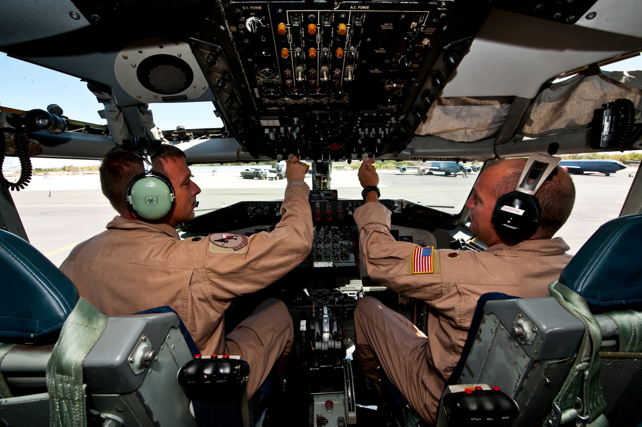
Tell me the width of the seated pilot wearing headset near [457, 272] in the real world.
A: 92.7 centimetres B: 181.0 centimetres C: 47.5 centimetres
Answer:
C
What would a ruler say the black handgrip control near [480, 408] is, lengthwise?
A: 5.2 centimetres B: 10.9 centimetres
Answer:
B
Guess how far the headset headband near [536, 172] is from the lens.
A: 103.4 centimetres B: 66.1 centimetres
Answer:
B
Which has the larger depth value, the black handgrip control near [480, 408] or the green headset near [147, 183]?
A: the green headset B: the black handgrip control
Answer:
A
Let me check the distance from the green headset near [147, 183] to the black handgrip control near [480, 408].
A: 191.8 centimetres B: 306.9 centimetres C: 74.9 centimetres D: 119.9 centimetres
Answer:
C
